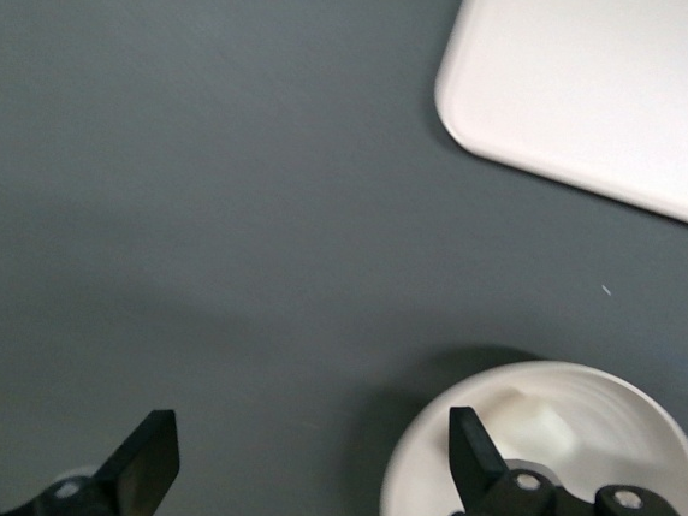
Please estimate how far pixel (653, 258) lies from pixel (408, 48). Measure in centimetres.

21.2 cm

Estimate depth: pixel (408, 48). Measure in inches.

11.7 in

